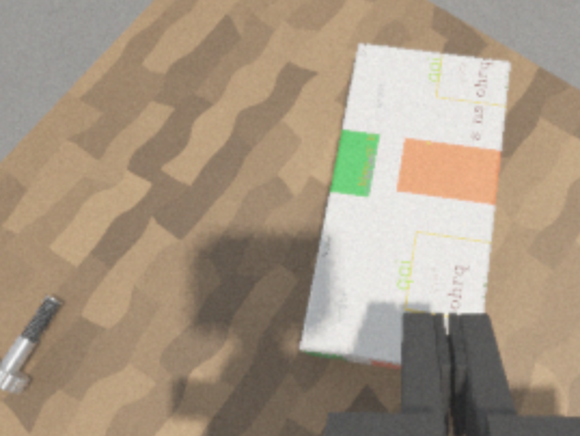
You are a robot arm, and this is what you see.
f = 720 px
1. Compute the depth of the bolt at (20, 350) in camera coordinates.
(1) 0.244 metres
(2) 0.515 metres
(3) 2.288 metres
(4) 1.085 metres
1
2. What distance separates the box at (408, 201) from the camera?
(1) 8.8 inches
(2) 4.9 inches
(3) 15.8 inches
1
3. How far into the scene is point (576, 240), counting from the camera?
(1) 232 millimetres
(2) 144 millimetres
1
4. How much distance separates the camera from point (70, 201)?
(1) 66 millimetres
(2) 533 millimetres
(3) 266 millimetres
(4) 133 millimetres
3
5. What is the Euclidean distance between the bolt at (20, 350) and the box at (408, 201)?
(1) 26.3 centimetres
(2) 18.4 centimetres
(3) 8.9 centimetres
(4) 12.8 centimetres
4
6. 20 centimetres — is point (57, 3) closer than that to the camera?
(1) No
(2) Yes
1
